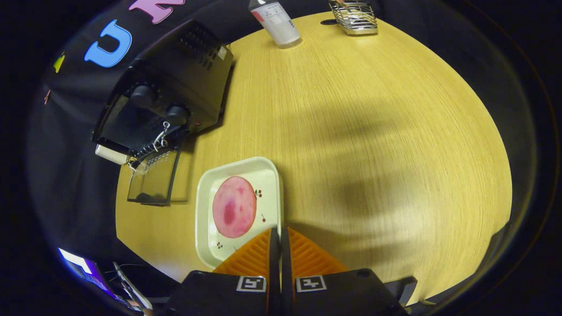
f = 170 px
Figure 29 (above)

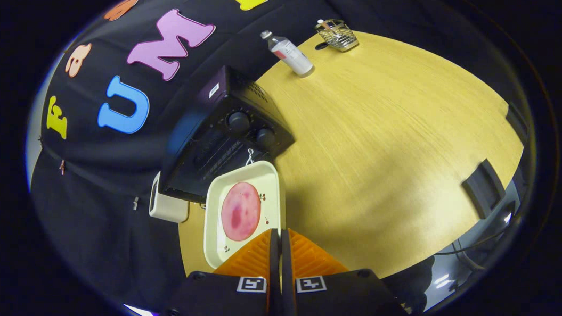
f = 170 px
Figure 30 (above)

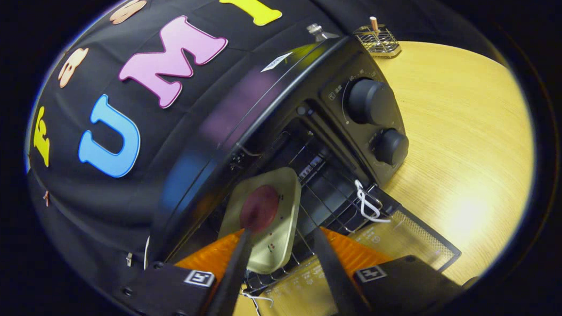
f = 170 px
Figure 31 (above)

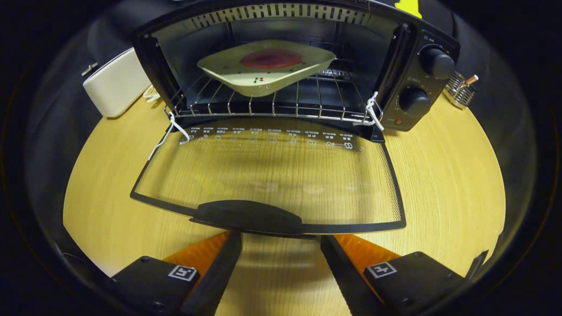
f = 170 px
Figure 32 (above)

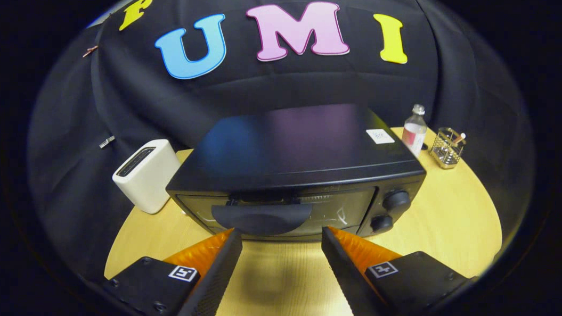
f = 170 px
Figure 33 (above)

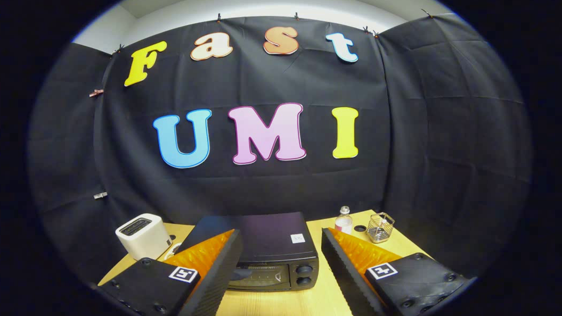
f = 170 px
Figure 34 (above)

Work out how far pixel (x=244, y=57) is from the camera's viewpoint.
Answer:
Approximately 31.0 in.
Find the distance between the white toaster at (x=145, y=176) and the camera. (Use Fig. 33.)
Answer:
Roughly 13.7 in.
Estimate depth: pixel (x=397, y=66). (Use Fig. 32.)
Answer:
I'd estimate 4.4 in.
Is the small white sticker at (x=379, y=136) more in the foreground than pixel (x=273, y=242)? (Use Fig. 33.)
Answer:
Yep.
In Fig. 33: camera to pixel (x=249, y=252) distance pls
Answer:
It's about 10.7 in away.
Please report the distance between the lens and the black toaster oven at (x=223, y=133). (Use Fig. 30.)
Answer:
Approximately 11.4 in.
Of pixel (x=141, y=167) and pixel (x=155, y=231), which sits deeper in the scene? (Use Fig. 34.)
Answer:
Pixel (x=141, y=167) sits farther back.
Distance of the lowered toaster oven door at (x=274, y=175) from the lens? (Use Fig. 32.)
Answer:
Roughly 7.3 in from the viewpoint.
